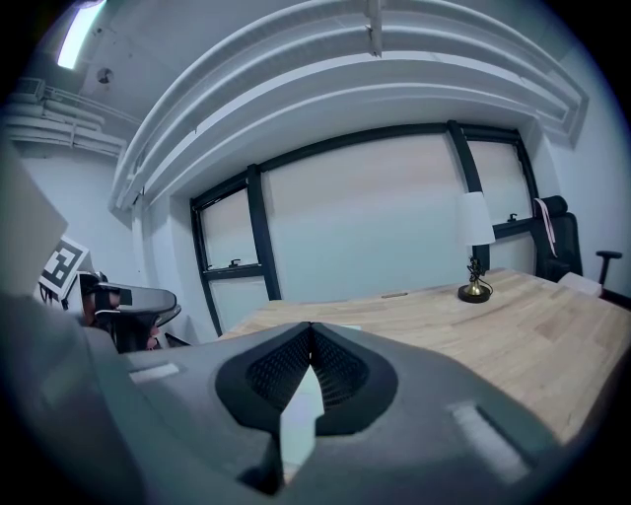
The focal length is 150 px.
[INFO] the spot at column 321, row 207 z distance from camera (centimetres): 101.0
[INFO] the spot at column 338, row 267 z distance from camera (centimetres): 101.9
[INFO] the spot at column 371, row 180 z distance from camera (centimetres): 89.7
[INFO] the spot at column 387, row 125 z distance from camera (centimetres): 76.9
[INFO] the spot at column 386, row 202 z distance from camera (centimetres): 88.4
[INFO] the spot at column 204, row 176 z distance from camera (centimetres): 99.7
